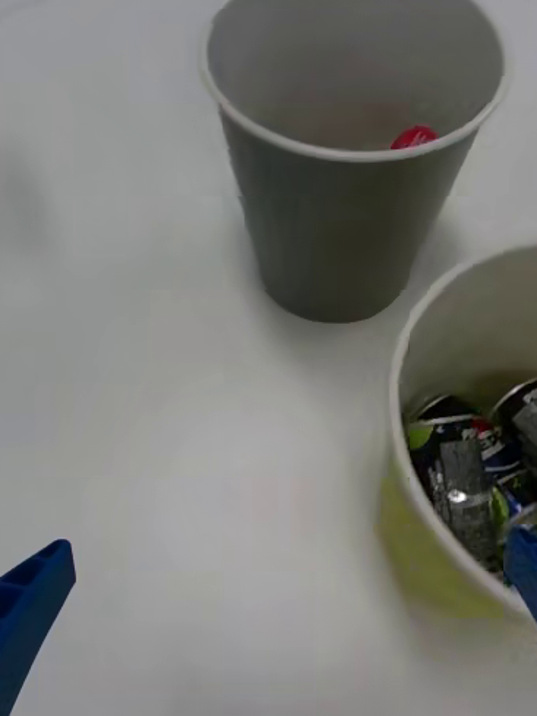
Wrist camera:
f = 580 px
distance between the point at x=321, y=437 and the point at x=408, y=158 (centimeters): 24.2
the point at x=114, y=112 depth value (centimeters): 69.2
the point at x=296, y=331 or the point at x=269, y=47 in front: point at x=269, y=47
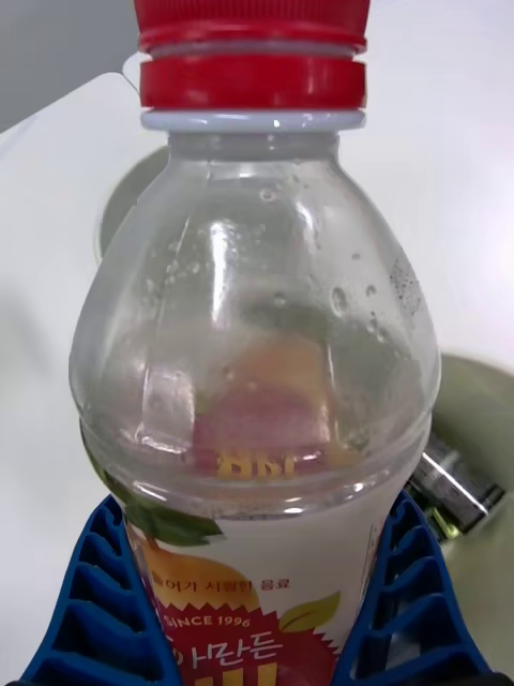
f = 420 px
distance between the point at x=482, y=338 and the point at x=399, y=159 (centimeters): 30.0
the point at x=482, y=338 depth value (centimeters): 51.4
the point at x=62, y=148 or the point at x=49, y=387 in front: point at x=49, y=387
